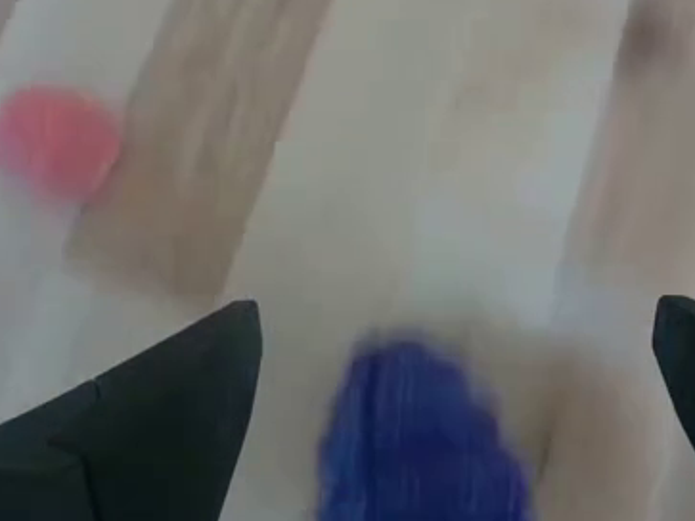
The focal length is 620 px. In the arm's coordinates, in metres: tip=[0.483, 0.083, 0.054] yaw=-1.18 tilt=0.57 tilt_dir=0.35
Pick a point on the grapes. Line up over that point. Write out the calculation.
Grapes: pixel (420, 439)
Spot straight below the gripper: (432, 329)
Error right in the picture ≈ -0.004 m
Error up in the picture ≈ -0.028 m
Picture right, in the arm's axes = (cos(yaw), sin(yaw)) = (cos(-1.18), sin(-1.18)) = (0.381, -0.925)
Picture up, in the arm's axes = (-sin(yaw), cos(yaw)) = (0.925, 0.381)
Move = error right × picture right + error up × picture up = -0.004 × (0.381, -0.925) + (-0.028) × (0.925, 0.381) = (-0.027, -0.007) m
Target = tip + move = (0.483, 0.083) + (-0.027, -0.007) = (0.456, 0.076) m
Distance to move = √((-0.027)² + (-0.007)²) = 0.028 m
Lined up already (within 0.02 m)? 0.028 ≥ 0.02, so no
